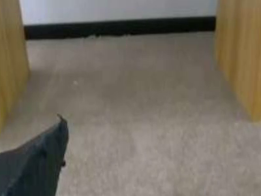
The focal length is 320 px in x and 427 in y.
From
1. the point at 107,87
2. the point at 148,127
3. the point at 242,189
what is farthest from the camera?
the point at 107,87

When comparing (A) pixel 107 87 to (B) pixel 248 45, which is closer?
(B) pixel 248 45

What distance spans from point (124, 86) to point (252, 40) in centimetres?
39.3

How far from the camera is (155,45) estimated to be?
1244 mm

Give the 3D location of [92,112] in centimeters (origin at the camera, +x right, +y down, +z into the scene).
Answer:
(-10.3, 3.0, 88.1)

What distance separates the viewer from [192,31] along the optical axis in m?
1.350

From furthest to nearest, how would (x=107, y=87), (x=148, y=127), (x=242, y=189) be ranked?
(x=107, y=87)
(x=148, y=127)
(x=242, y=189)

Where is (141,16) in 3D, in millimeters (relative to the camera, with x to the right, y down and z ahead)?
(47, -248, 1335)

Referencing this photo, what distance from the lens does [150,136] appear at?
0.776m

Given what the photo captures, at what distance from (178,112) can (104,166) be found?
0.260 meters

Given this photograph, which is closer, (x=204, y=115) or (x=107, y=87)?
(x=204, y=115)

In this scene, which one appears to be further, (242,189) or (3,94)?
(3,94)

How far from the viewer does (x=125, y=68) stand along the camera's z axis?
1.095 meters

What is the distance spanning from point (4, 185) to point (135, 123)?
735mm

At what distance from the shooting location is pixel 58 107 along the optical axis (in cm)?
91.0

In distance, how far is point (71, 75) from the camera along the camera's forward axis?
42.05 inches

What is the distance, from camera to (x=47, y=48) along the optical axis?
1.263 metres

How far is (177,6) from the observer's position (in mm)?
1325

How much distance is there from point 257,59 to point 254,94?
2.67 inches

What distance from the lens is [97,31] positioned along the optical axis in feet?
4.395

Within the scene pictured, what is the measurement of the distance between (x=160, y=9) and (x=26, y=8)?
53.1 centimetres

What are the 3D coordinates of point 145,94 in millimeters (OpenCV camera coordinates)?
(47, -7, 946)

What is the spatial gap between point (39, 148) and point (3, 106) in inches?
32.23
